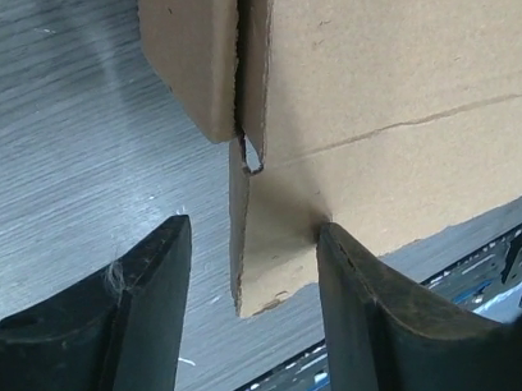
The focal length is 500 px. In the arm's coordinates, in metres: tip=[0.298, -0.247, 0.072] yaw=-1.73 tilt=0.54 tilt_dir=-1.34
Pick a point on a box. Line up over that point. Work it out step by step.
Box: at (427, 36)
Going straight down, the gripper lands at: (248, 223)
Error right in the image: about 0.042 m
Error up in the image: about 0.055 m
Image right, in the arm's axes = (cos(yaw), sin(yaw)) = (cos(-1.73), sin(-1.73)) = (-0.159, -0.987)
Image up, in the arm's axes = (-sin(yaw), cos(yaw)) = (0.987, -0.159)
Move = error right * image right + error up * image up = 0.042 * (-0.159, -0.987) + 0.055 * (0.987, -0.159) = (0.048, -0.050) m
New position = tip + move = (0.298, -0.247) + (0.048, -0.050) = (0.346, -0.297) m
Distance to move = sqrt(0.048^2 + (-0.050)^2) = 0.069 m
Lined up already (within 0.02 m)? 0.069 >= 0.02, so no
